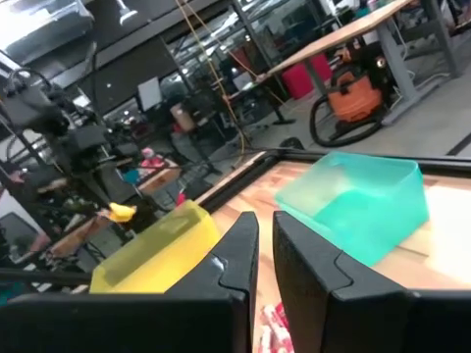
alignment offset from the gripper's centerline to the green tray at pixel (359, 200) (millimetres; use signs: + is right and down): [164, 145]
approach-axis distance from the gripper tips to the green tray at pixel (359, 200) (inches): 13.2
